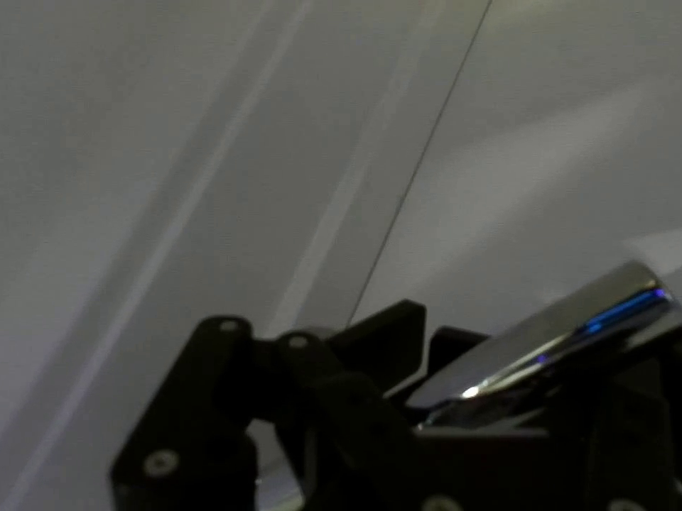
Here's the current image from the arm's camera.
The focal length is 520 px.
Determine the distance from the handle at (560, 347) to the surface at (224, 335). 0.08 meters
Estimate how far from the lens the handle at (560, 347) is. 0.12 meters
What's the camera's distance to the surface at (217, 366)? 0.11 meters
